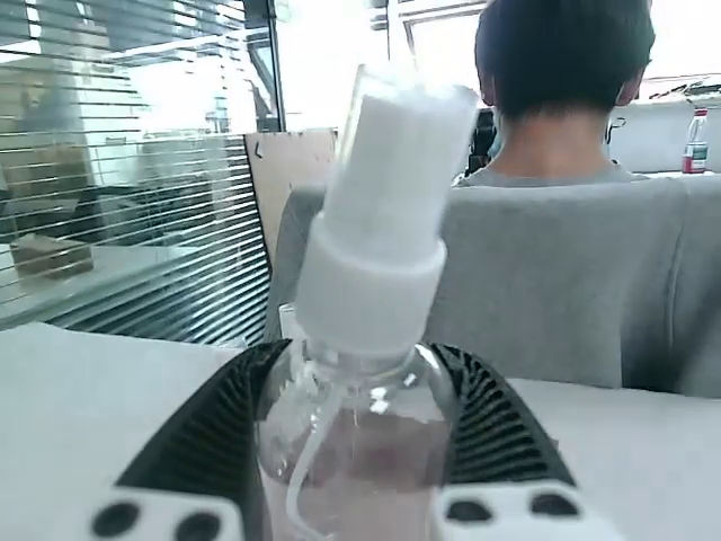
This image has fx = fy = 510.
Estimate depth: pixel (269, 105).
Roughly 149.4 cm from the viewpoint.
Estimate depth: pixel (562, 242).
Roughly 42.9 cm from the viewpoint.
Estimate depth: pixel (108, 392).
Roughly 50.5 cm from the viewpoint.
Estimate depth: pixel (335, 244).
Roughly 9.4 cm from the viewpoint.
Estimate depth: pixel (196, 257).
Roughly 122.6 cm from the viewpoint.
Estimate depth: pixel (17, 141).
Roughly 89.0 cm from the viewpoint.
